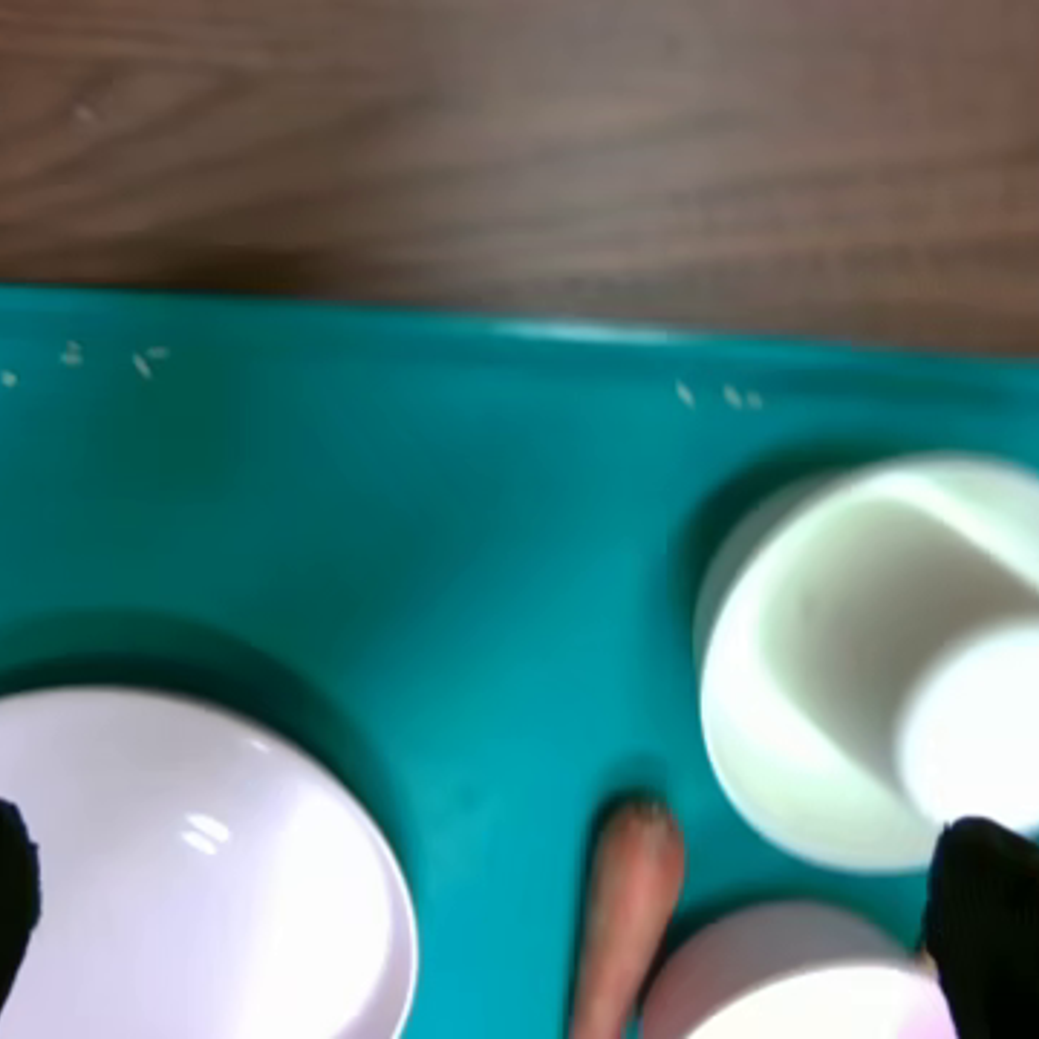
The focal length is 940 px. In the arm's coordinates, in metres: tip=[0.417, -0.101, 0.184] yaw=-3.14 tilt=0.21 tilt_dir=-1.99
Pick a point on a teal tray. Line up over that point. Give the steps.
Teal tray: at (356, 523)
Where the gripper would land: (427, 474)
Error right in the image ~ -0.021 m
Error up in the image ~ -0.015 m
Image right, in the arm's axes = (cos(yaw), sin(yaw)) = (cos(-3.14), sin(-3.14)) = (-1.000, -0.002)
Image up, in the arm's axes = (-sin(yaw), cos(yaw)) = (0.002, -1.000)
Move = error right * image right + error up * image up = -0.021 * (-1.000, -0.002) + (-0.015) * (0.002, -1.000) = (0.021, 0.015) m
Goal = tip + move = (0.417, -0.101) + (0.021, 0.015) = (0.438, -0.086) m
Length of the move = sqrt(0.021**2 + 0.015**2) = 0.026 m
Already lined up (within 0.02 m)? 0.026 >= 0.02, so no
